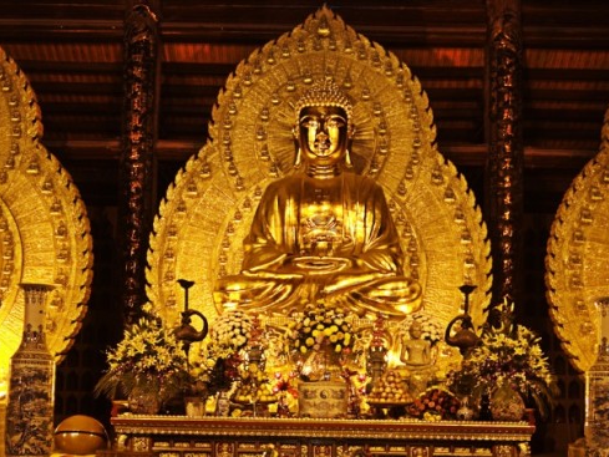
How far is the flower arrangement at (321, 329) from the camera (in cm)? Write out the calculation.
Edge pixels: (290, 330), (355, 330)
Actual size ~ 37.1 cm
Apparent size = 355 - 290 = 65 px
Focal length ~ 1280 px
Distance from the camera = focal length * actual size / apparent size = 1280 * 37.1 / 65 = 730.6 cm
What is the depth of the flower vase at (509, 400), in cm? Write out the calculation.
Edge pixels: (507, 384), (507, 421)
Actual size ~ 20.5 cm
Apparent size = 421 - 384 = 37 px
Distance from the camera = focal length * actual size / apparent size = 1280 * 20.5 / 37 = 709.2 cm
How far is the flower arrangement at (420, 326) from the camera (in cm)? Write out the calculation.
Edge pixels: (404, 329), (442, 329)
Actual size ~ 23.9 cm
Apparent size = 442 - 404 = 38 px
Distance from the camera = focal length * actual size / apparent size = 1280 * 23.9 / 38 = 805.1 cm
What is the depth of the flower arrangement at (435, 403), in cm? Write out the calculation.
Edge pixels: (412, 403), (460, 406)
Actual size ~ 27.4 cm
Apparent size = sqrt((460 - 412)**2 + (406 - 403)**2) = 48 px
Distance from the camera = focal length * actual size / apparent size = 1280 * 27.4 / 48 = 730.7 cm
